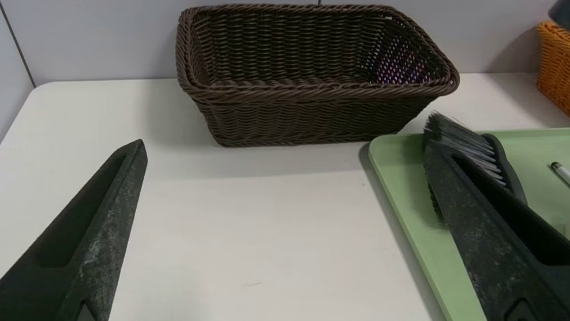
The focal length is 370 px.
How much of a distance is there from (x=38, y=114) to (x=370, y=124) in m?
0.41

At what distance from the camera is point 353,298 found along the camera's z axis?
31.7 cm

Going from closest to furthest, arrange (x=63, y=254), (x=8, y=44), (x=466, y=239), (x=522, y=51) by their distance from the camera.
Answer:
(x=63, y=254) < (x=466, y=239) < (x=8, y=44) < (x=522, y=51)

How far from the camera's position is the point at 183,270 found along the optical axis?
318mm

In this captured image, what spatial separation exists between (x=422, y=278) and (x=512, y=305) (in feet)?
0.91

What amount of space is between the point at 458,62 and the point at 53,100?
60.2 centimetres

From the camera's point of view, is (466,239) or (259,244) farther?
(259,244)

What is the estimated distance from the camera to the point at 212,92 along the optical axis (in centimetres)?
34.0

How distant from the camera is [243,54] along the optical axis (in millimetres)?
510

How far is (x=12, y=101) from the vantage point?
442mm

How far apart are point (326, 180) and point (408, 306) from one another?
148mm

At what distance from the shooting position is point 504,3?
0.55 metres

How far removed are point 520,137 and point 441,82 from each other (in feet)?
0.58

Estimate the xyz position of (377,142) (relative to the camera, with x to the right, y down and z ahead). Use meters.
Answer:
(0.106, -0.021, 0.446)

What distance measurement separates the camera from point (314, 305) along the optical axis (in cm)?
30.8

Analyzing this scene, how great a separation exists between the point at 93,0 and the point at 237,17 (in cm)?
18.1

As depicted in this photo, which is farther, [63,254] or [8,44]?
[8,44]

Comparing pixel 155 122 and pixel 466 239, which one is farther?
pixel 155 122

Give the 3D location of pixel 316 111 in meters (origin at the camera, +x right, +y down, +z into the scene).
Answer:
(0.032, -0.052, 0.400)

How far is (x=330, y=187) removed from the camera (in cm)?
40.4

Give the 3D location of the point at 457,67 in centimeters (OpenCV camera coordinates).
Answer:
(27.2, -14.7, 61.4)

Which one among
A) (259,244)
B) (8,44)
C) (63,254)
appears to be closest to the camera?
(63,254)

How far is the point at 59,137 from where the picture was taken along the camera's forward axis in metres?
0.42
